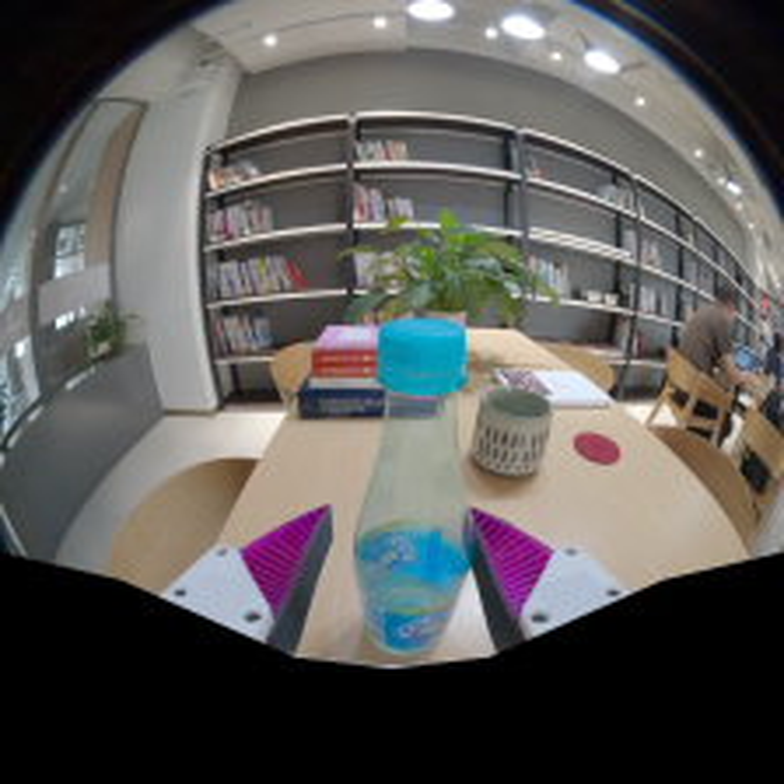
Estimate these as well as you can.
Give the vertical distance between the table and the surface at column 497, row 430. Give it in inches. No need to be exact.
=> Its height is 3 inches.
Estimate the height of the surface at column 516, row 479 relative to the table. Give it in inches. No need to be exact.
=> It's 0 inches up.
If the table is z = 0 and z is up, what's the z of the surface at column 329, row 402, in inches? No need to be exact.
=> It's 1 inch up.
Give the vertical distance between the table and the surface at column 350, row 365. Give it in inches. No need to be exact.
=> Its height is 3 inches.
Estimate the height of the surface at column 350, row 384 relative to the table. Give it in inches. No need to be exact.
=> Its height is 2 inches.
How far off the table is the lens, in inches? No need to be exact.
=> It's 10 inches up.
